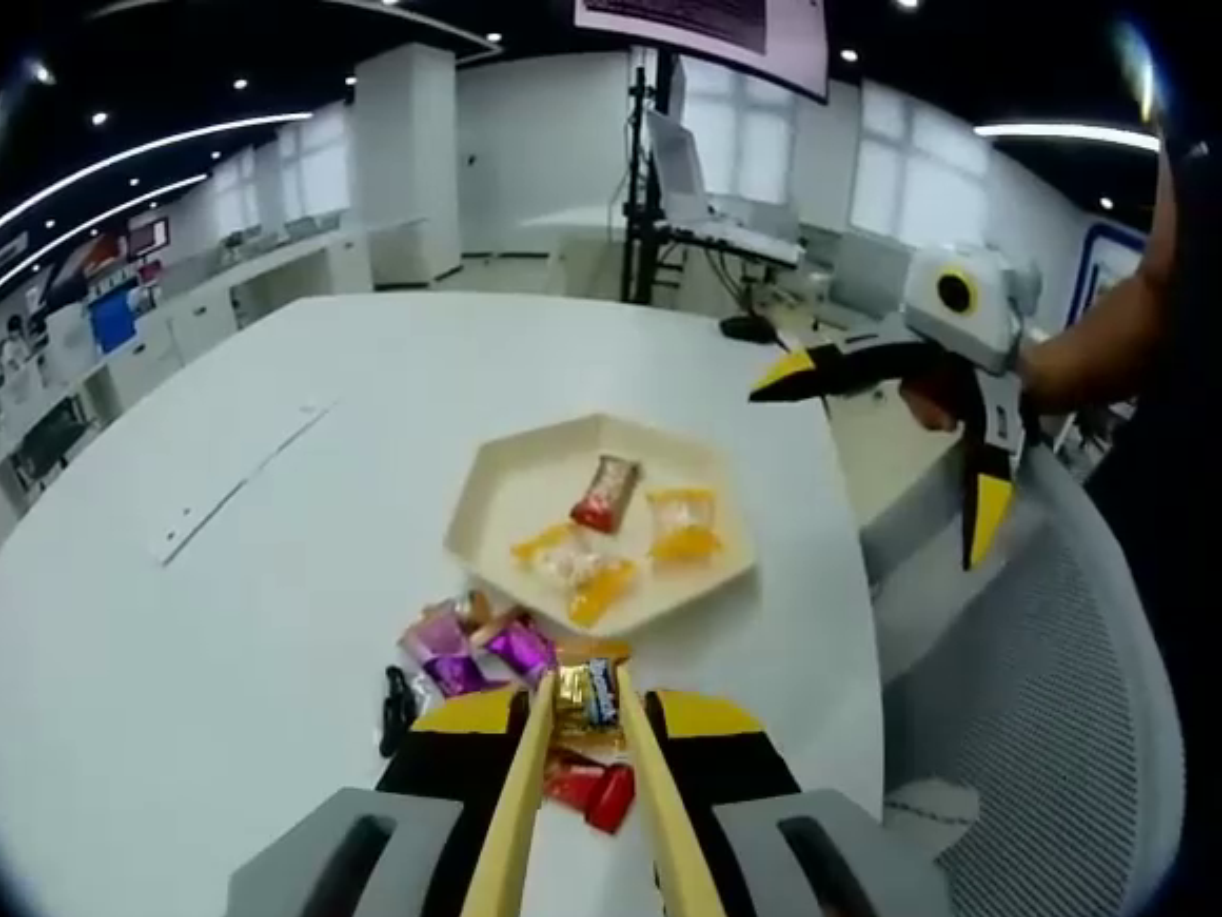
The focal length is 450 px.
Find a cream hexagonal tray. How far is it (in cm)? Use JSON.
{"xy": [527, 479], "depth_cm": 36.4}
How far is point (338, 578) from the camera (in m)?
0.28
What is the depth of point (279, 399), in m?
0.50
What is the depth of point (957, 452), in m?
0.25
